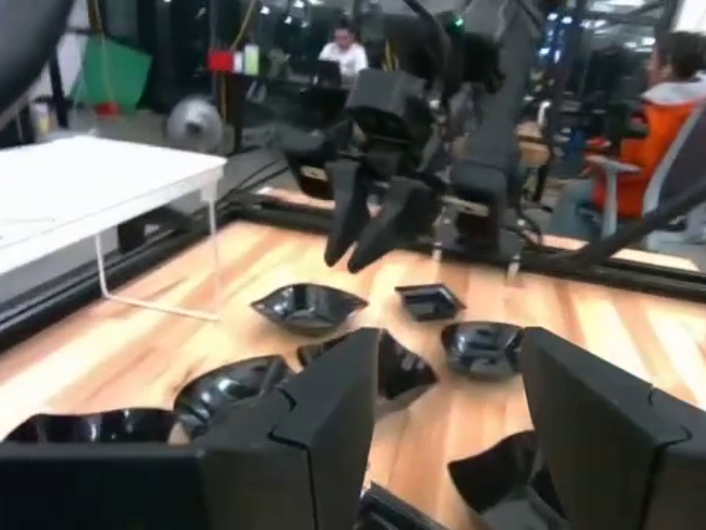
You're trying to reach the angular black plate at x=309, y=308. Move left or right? Should be left.
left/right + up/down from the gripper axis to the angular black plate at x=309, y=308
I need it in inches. It's 4.3 inches left and 5.5 inches down.
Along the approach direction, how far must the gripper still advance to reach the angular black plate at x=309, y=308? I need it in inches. 12.9 inches.
